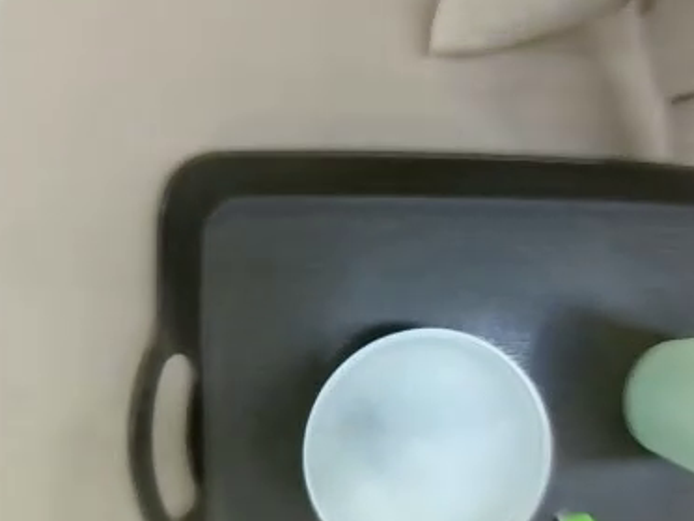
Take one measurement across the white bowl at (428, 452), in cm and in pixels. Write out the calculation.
Real span ≈ 12.8 cm
Edges: (303, 454), (551, 454)
Span in the image = 551 − 303 = 248 px
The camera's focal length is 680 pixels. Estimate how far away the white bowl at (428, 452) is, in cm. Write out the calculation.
Distance from the camera = focal length × real span ÷ span in the image = 680 × 12.8 ÷ 248 = 35.1 cm
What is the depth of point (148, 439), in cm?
34.6
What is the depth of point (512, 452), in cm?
34.1
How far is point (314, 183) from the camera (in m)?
0.360
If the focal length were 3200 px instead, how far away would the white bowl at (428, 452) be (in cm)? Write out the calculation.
Distance from the camera = focal length × real span ÷ span in the image = 3200 × 12.8 ÷ 248 = 165.2 cm
